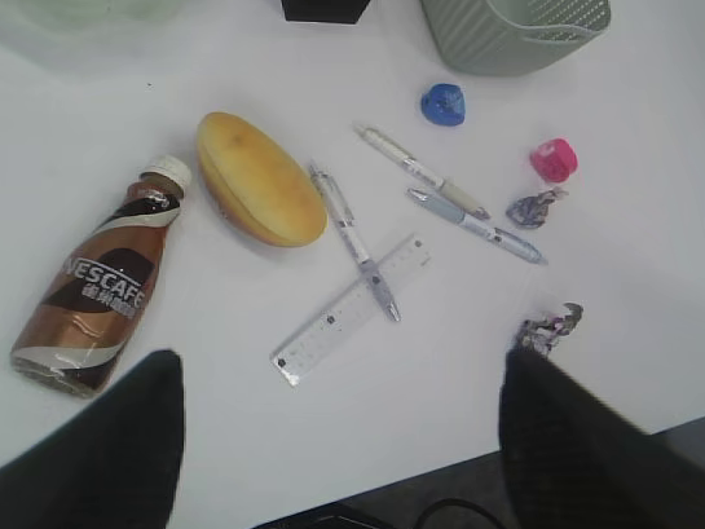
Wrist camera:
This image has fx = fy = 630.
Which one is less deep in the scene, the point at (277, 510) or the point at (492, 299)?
Should be the point at (277, 510).
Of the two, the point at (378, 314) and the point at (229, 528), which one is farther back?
The point at (378, 314), I'd say.
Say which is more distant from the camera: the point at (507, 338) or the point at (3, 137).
The point at (507, 338) is deeper.
